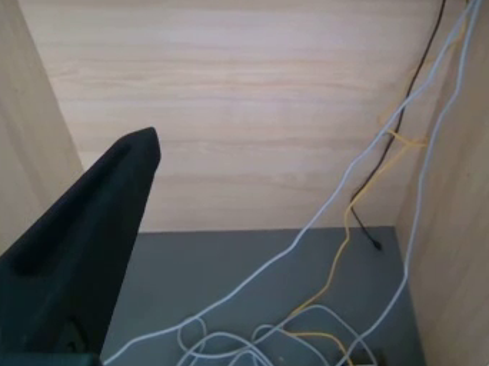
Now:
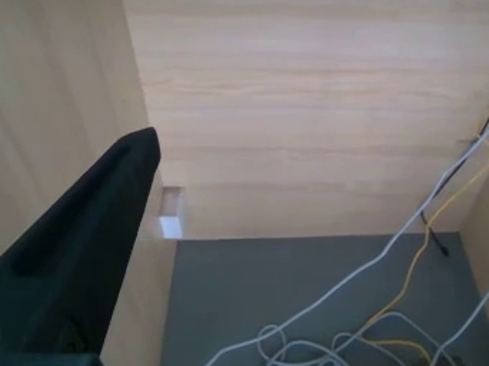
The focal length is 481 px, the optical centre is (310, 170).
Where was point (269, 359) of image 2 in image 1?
[187, 350]
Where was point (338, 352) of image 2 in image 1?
[257, 344]
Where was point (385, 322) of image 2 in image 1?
[308, 314]
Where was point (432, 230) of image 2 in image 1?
[362, 224]
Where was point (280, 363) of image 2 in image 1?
[198, 355]
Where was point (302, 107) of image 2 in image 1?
[212, 98]
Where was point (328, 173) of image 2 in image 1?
[249, 165]
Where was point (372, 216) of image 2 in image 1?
[303, 209]
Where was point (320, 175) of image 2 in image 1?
[243, 166]
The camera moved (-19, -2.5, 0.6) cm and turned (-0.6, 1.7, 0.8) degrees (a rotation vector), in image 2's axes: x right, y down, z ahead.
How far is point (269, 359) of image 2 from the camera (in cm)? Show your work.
Match in image 1: (187, 350)
Lens distortion: small
Without the rotation = (187, 350) rotated by (0.6, -1.7, -0.8) degrees = (175, 347)
Shift in x = 175 - 269 = -94 px
Pixels from centre = 175 - 310 = -135 px
Depth = (focal length * move right - pixels from centre * move ahead) / shift = (481 * (-19) - (-135) * 0.6) / (-94) = (-9139 - (-81)) / (-94) = -9058 / (-94) = 96.4 cm
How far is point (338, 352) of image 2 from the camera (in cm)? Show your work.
Match in image 1: (257, 344)
Lens distortion: small
Without the rotation = (257, 344) rotated by (0.6, -1.7, -0.8) degrees = (245, 340)
Shift in x = 245 - 338 = -93 px
Pixels from centre = 245 - 310 = -65 px
Depth = (focal length * move right - pixels from centre * move ahead) / shift = (481 * (-19) - (-65) * 0.6) / (-93) = (-9139 - (-39)) / (-93) = -9100 / (-93) = 97.8 cm
